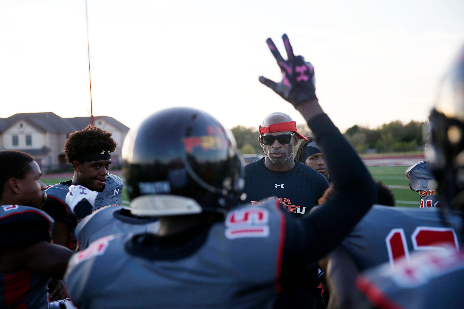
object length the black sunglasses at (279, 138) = 0.16 m
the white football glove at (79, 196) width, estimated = 0.10 m
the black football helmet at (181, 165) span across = 0.24 m
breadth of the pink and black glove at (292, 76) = 0.12 m
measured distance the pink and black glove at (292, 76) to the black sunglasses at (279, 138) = 1.14 m
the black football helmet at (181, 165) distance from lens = 0.97 m
